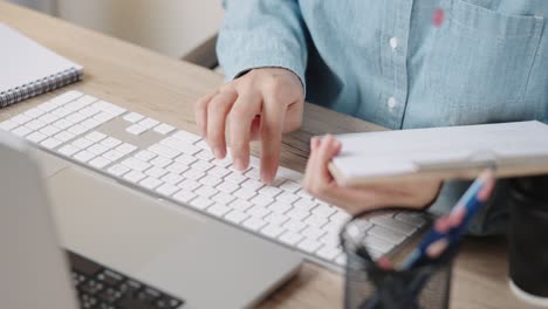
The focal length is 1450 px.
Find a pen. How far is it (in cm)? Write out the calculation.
Location: (453, 221)
Edge pixels: (409, 268), (493, 170)
Span in pixels = √((493 - 409)² + (268 - 170)²) = 129 px
True span ≈ 9.5 cm
Depth = focal length · true span / span in pixels = 1450 · 9.5 / 129 = 106.8 cm
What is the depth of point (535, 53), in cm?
152.8
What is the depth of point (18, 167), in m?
1.026
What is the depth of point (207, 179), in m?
1.414
